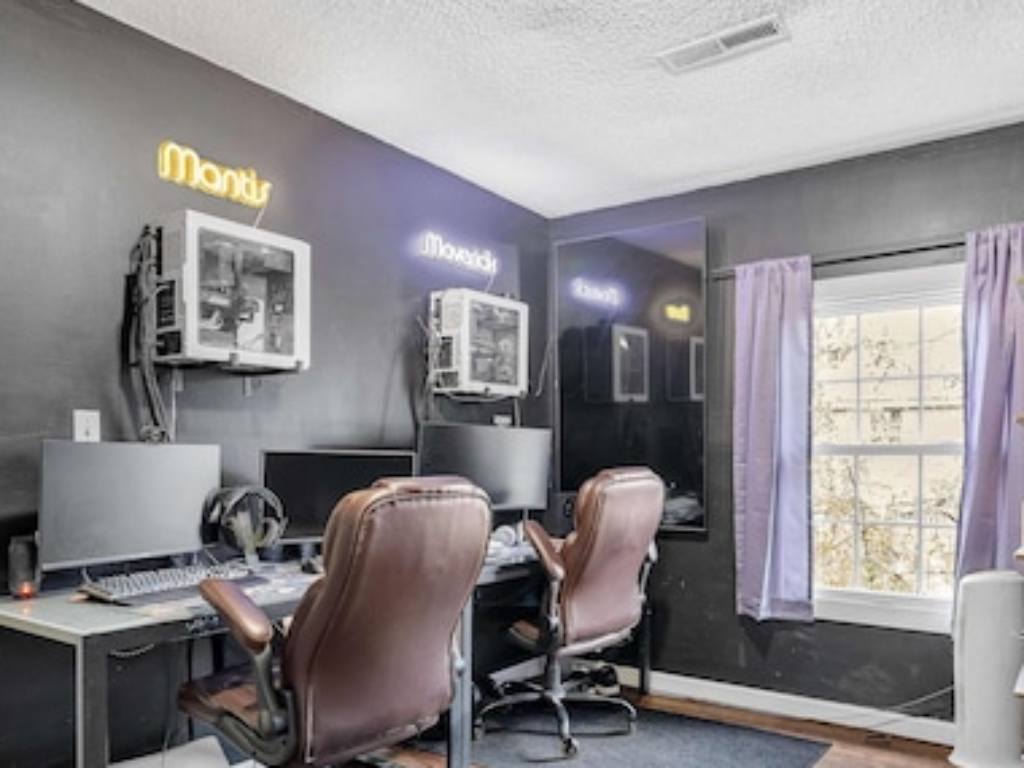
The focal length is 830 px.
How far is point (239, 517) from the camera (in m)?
2.87
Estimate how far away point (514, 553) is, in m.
3.64
